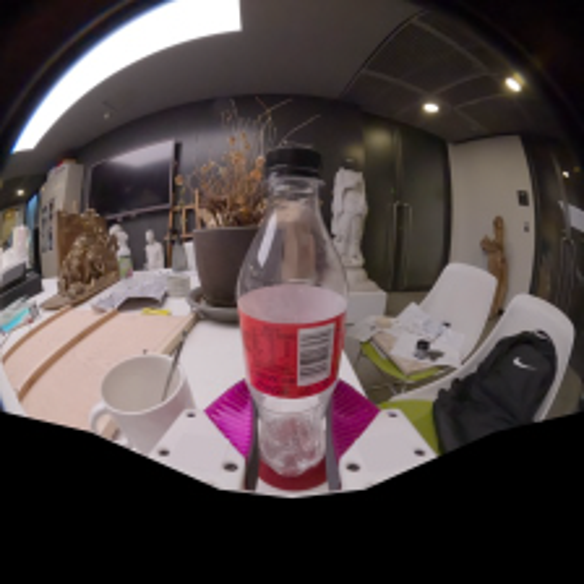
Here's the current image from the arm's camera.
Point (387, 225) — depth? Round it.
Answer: 290 centimetres
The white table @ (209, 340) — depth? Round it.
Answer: 40 centimetres
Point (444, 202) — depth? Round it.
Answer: 287 centimetres
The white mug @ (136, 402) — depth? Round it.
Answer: 17 centimetres
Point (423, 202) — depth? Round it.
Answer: 283 centimetres
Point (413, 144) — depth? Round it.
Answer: 254 centimetres
